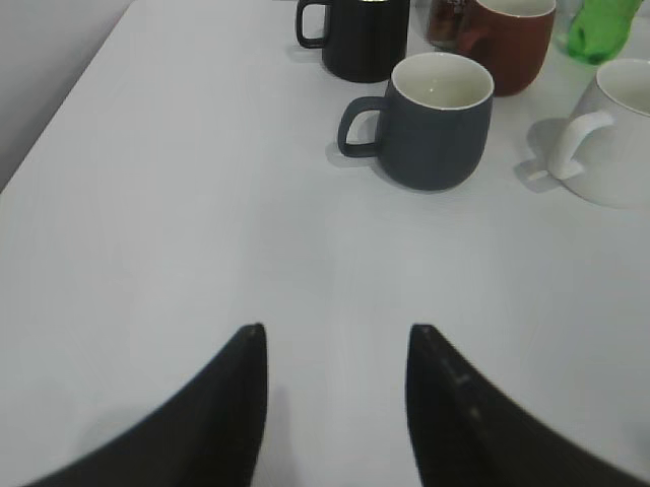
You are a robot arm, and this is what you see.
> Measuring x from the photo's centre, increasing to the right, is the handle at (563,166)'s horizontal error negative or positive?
Positive.
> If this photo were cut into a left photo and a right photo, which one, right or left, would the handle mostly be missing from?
Left.
